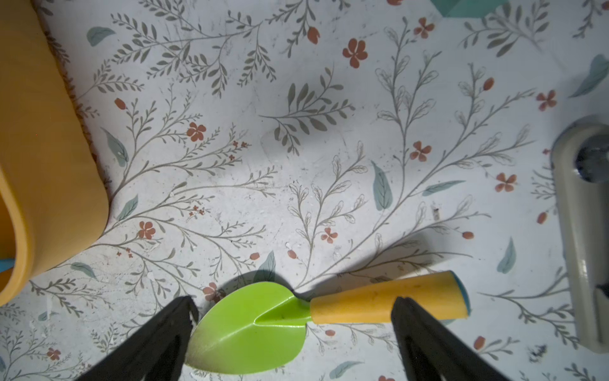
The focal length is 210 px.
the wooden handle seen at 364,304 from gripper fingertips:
8 cm
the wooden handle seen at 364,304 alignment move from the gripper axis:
5 cm to the right, 5 cm down
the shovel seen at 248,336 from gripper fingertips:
12 cm
